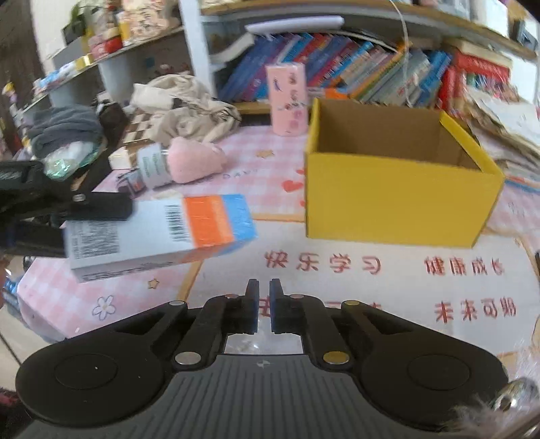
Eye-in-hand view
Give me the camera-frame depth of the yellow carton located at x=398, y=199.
Approx. 0.242 metres.
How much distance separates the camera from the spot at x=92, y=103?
Approx. 0.833 metres.
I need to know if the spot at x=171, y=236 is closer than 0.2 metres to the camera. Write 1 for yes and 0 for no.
1
